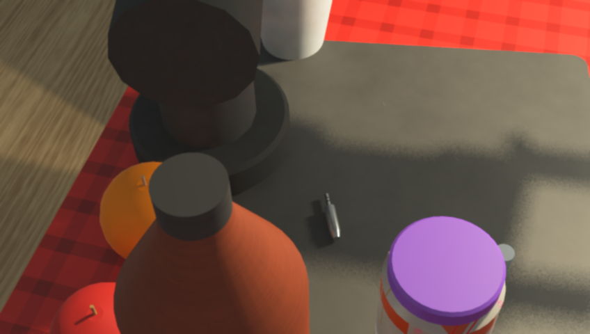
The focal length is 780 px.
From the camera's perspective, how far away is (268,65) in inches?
30.38

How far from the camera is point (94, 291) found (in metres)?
0.541

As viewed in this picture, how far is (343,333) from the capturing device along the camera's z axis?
23.28 inches

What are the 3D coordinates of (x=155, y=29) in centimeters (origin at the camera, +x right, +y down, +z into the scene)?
(-9.5, -9.4, 53.5)

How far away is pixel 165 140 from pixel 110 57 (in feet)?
0.414

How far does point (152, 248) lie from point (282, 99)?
0.395 m

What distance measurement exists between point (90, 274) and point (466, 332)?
0.316 meters

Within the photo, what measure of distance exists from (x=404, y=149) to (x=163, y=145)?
212 millimetres

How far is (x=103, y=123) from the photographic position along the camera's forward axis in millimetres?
1892

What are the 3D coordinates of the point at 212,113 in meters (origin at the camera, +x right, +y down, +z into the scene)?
(-0.066, -0.043, 0.629)

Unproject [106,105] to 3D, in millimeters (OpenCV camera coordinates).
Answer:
(-465, -152, 1929)

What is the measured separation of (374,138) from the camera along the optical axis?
710 mm

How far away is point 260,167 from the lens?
66.2 centimetres

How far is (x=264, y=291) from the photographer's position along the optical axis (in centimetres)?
32.2

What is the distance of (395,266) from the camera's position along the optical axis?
1.532ft

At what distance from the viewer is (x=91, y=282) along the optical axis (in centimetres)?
62.7

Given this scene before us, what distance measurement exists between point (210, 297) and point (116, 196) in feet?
0.977

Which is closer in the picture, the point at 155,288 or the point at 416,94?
the point at 155,288

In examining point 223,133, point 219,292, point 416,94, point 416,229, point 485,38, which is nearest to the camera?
point 219,292

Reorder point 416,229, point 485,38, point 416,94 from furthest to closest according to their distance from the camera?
point 485,38 → point 416,94 → point 416,229

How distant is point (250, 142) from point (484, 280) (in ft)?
0.878

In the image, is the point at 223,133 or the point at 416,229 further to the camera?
the point at 223,133
